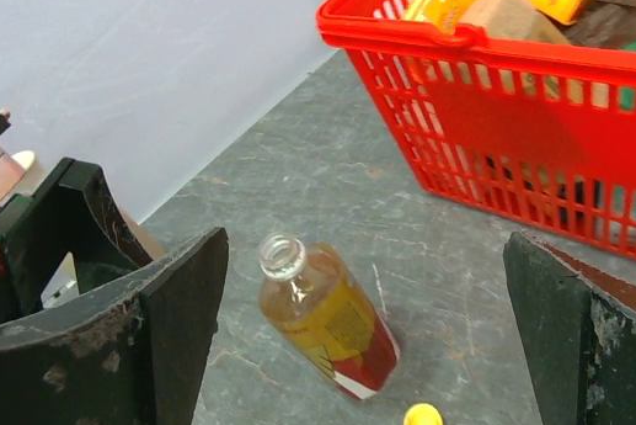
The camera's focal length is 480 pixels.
To grab the bottle, do I steer left or right?

left

Is the yellow cap left or right of the robot hand?

right

